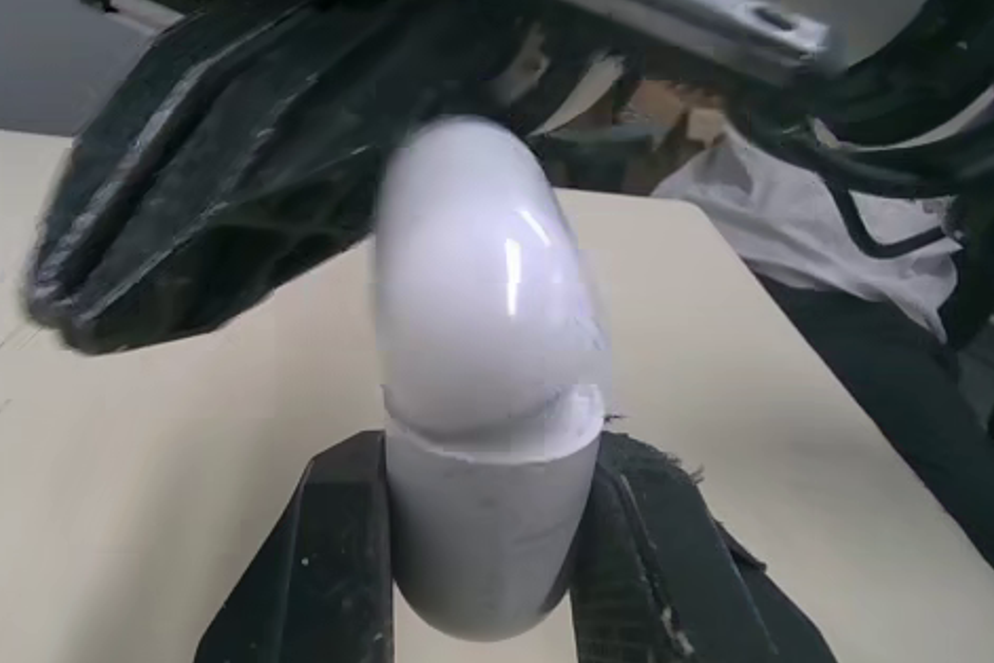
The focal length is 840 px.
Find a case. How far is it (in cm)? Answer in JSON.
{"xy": [486, 427], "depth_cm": 6.9}
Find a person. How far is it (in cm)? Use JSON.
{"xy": [788, 218], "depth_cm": 93.9}
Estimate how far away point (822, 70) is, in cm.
9.9
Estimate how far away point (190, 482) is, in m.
0.29
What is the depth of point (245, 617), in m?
0.07
